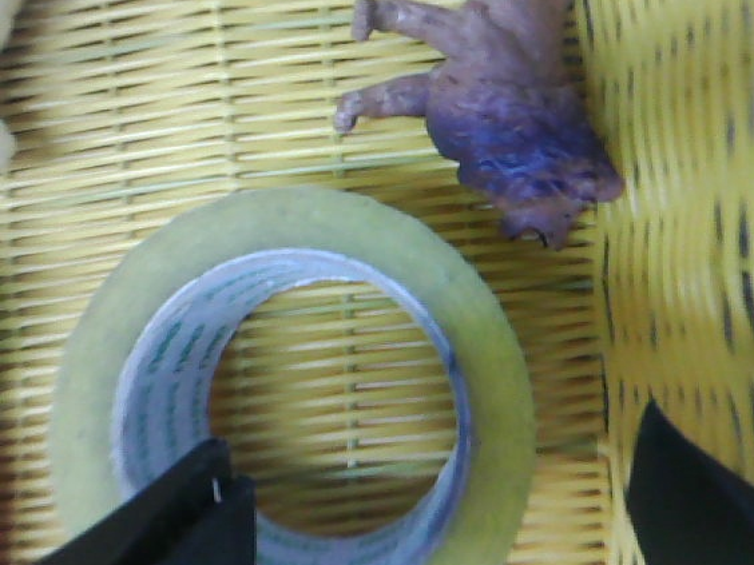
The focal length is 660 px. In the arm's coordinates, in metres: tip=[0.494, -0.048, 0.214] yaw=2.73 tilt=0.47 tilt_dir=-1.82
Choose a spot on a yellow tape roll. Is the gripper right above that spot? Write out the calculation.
Yellow tape roll: pixel (143, 350)
Spot straight below the gripper: (450, 457)
Error right in the image ≈ -0.071 m
Error up in the image ≈ 0.026 m
Image right, in the arm's axes = (cos(yaw), sin(yaw)) = (cos(2.73), sin(2.73)) = (-0.916, 0.400)
Image up, in the arm's axes = (-sin(yaw), cos(yaw)) = (-0.400, -0.916)
Move = error right × image right + error up × image up = -0.071 × (-0.916, 0.400) + 0.026 × (-0.400, -0.916) = (0.055, -0.052) m
Goal = tip + move = (0.494, -0.048) + (0.055, -0.052) = (0.549, -0.100) m
Distance to move = √(0.055² + (-0.052)²) = 0.076 m
Lined up (within 0.02 m)? 0.076 ≥ 0.02, so no
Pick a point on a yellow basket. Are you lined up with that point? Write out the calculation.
Yellow basket: pixel (699, 297)
Spot straight below the gripper: (450, 457)
Error right in the image ≈ 0.061 m
Error up in the image ≈ 0.036 m
Image right, in the arm's axes = (cos(yaw), sin(yaw)) = (cos(2.73), sin(2.73)) = (-0.916, 0.400)
Image up, in the arm's axes = (-sin(yaw), cos(yaw)) = (-0.400, -0.916)
Move = error right × image right + error up × image up = 0.061 × (-0.916, 0.400) + 0.036 × (-0.400, -0.916) = (-0.070, -0.009) m
Goal = tip + move = (0.494, -0.048) + (-0.070, -0.009) = (0.424, -0.057) m
Distance to move = √((-0.070)² + (-0.009)²) = 0.071 m
Lined up (within 0.02 m)? 0.071 ≥ 0.02, so no
